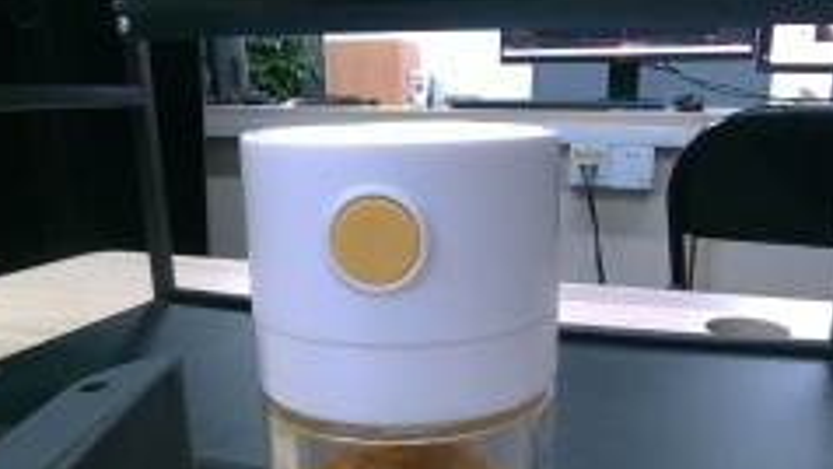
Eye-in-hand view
Measure the width of the round yellow button from the image. Use millimeters. Format: JSON
Answer: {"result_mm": 16}
Depth reading at the round yellow button, in millimeters? Format: JSON
Answer: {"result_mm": 134}
